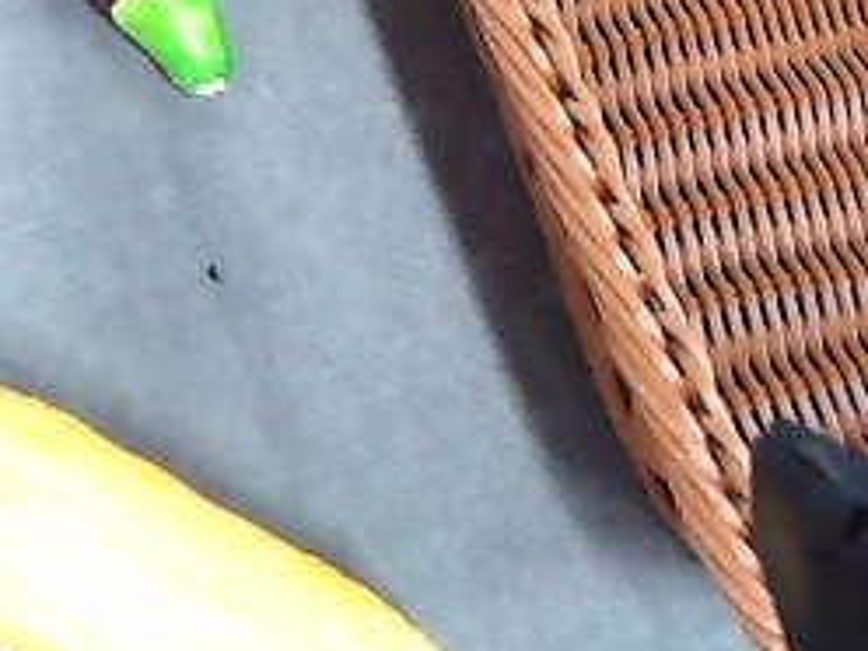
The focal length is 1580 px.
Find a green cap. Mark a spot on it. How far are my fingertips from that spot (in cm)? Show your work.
Where the fingertips would meet: at (222, 481), depth ≈ 13.3 cm
Green cap: at (169, 8), depth ≈ 33.9 cm
Forward = object depth - fingertip depth = 33.9 - 13.3 = 20.6 cm
Right of the fingertips ≈ -1.1 cm
Down from the fingertips ≈ -5.9 cm
Straight-line distance = √(forward² + right² + down²) = √(20.6² + (-1.1)² + (-5.9)²) = 21.5 cm
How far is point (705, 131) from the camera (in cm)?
38.3
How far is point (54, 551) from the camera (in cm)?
26.7
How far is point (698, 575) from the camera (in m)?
0.348
